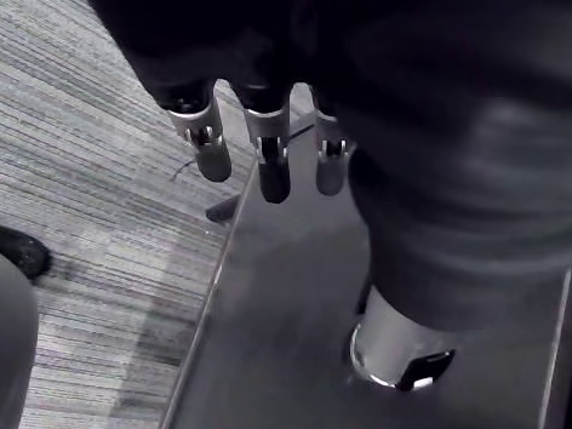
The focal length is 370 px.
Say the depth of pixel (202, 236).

58.5 centimetres

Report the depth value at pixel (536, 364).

11.2 centimetres

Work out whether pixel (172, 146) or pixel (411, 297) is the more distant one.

pixel (172, 146)

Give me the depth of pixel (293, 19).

7.1 centimetres

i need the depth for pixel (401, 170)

7.1 centimetres

